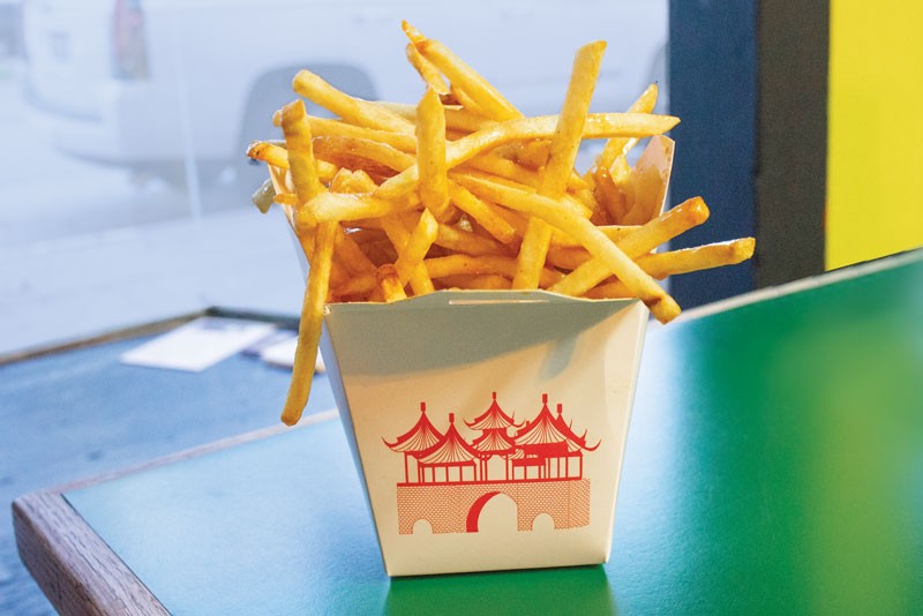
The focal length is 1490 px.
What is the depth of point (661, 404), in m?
0.665
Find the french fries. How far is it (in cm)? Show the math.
Location: (475, 195)
Opposite edges: (257, 192), (752, 240)
Span in pixels = sqrt((752 - 257)^2 + (240 - 192)^2) = 497 px
Actual span: about 16.3 cm
Depth = focal length * actual span / span in pixels = 1490 * 16.3 / 497 = 48.9 cm
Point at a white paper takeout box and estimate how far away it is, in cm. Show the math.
Location: (488, 425)
Opposite edges: (331, 383), (622, 455)
Span in pixels = sqrt((622 - 331)^2 + (455 - 383)^2) = 300 px
Actual span: about 9.8 cm
Depth = focal length * actual span / span in pixels = 1490 * 9.8 / 300 = 48.7 cm
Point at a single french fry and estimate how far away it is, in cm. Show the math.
Location: (532, 132)
Opposite edges: (380, 187), (675, 118)
Span in pixels = sqrt((675 - 380)^2 + (187 - 118)^2) = 303 px
Actual span: about 10.0 cm
Depth = focal length * actual span / span in pixels = 1490 * 10.0 / 303 = 49.2 cm
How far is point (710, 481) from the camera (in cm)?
57.7
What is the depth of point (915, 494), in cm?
56.2
